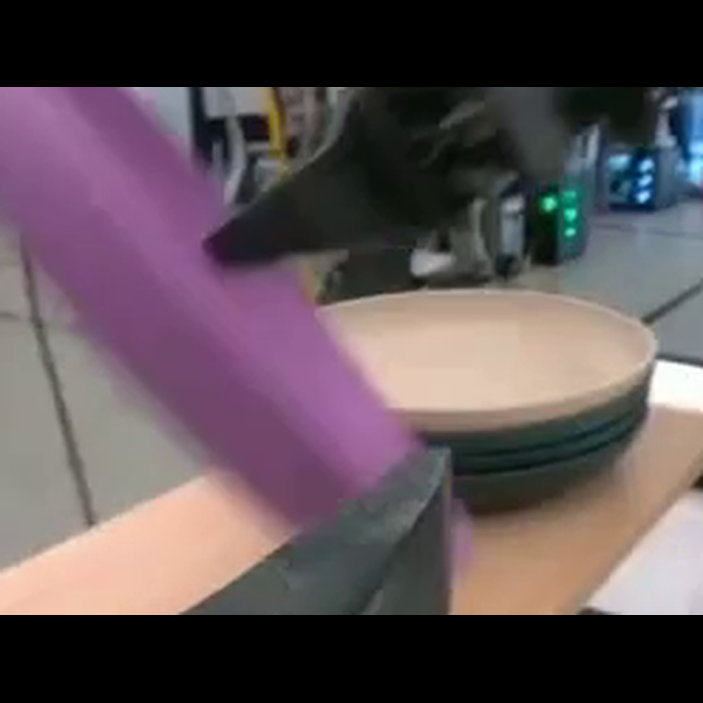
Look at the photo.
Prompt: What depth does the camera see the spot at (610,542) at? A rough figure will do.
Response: approx. 39 centimeters

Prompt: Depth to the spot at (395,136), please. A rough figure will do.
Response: approx. 33 centimeters

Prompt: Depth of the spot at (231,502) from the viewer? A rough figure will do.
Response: approx. 43 centimeters

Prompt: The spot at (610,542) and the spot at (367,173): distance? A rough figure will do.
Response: approx. 19 centimeters

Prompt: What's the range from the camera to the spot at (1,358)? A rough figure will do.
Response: approx. 371 centimeters

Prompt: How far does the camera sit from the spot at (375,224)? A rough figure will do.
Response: approx. 34 centimeters

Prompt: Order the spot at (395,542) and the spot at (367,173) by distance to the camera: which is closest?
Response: the spot at (395,542)

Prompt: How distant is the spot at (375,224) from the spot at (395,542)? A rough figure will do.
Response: approx. 27 centimeters

